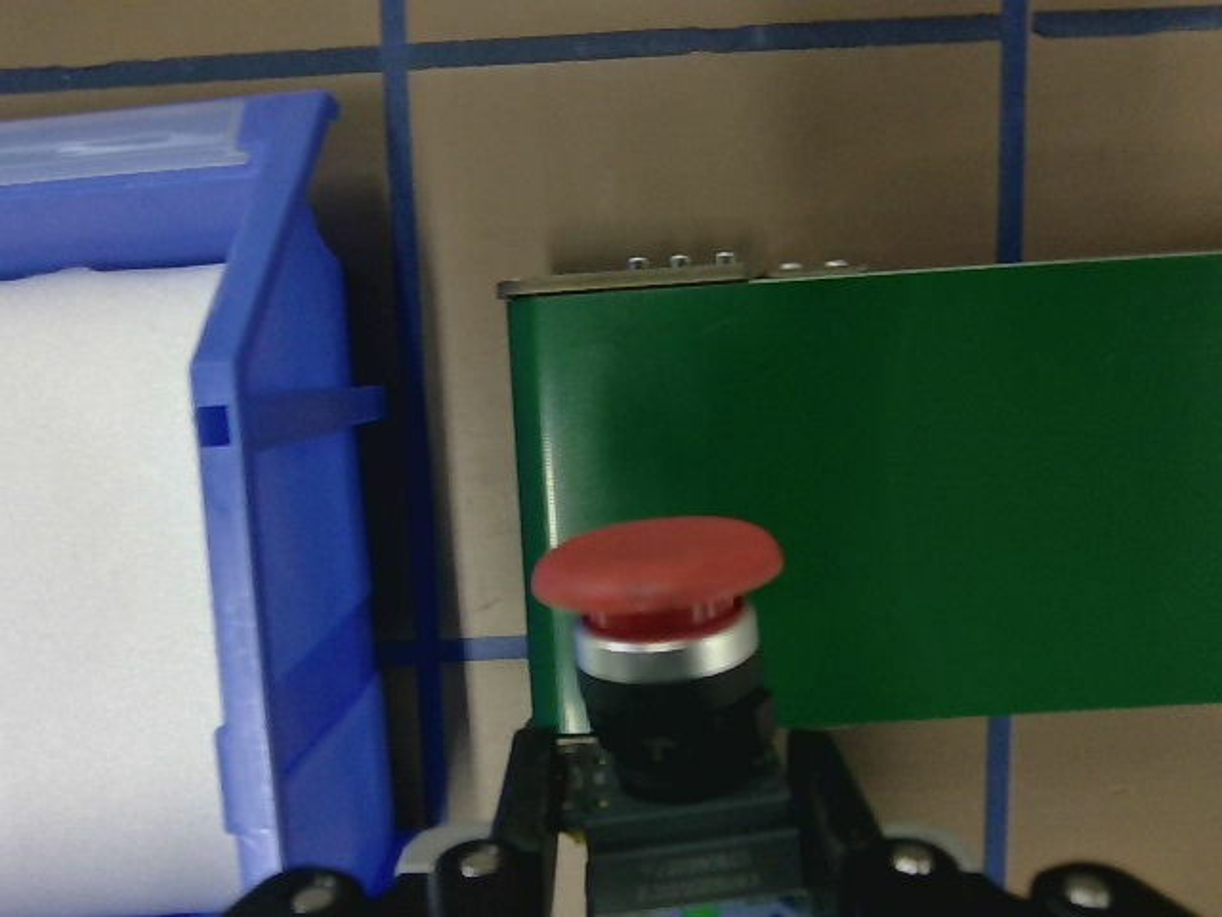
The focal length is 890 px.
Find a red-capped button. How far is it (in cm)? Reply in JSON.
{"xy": [676, 574], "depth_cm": 14.6}
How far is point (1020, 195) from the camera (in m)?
0.343
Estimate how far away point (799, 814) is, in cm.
13.3
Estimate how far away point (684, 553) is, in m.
0.153
